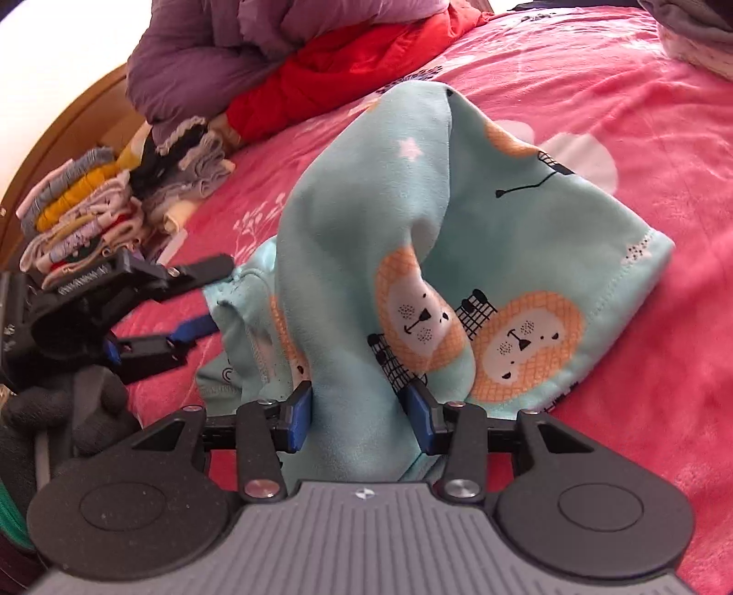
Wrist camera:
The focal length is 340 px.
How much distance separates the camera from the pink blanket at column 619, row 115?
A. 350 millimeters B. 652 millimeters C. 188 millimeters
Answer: C.
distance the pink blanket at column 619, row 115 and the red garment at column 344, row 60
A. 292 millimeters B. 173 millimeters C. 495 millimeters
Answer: C.
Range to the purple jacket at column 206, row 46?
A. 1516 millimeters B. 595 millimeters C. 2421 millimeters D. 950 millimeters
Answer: B.
